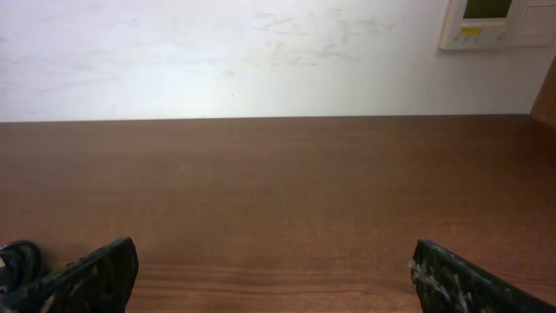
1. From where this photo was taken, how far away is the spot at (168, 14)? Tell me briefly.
The camera is 20.6 inches from the spot at (168, 14).
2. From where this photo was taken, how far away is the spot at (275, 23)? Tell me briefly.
The camera is 20.9 inches from the spot at (275, 23).
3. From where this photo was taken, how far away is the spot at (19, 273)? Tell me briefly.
The camera is 10.0 inches from the spot at (19, 273).
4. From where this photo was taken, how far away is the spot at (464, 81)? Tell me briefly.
The camera is 23.1 inches from the spot at (464, 81).
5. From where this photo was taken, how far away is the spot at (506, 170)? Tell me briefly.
The camera is 17.1 inches from the spot at (506, 170).
